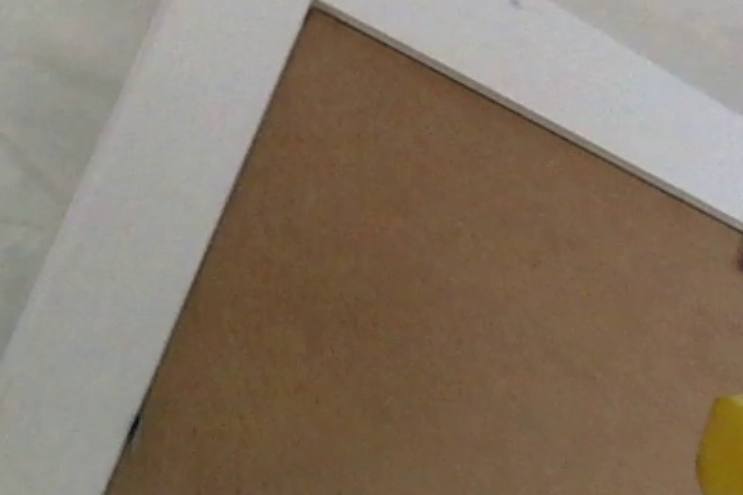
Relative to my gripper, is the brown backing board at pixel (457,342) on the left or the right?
For the brown backing board, it's right.

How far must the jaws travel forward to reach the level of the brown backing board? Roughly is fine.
Still 4 cm.

